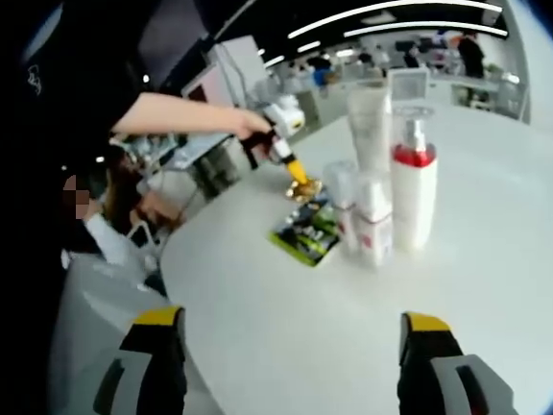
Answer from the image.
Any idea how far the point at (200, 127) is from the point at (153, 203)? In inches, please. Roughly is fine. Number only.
55
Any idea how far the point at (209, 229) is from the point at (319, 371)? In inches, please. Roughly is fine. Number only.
14
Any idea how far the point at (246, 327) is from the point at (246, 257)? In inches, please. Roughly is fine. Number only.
5
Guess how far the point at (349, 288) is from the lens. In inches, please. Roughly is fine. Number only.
8
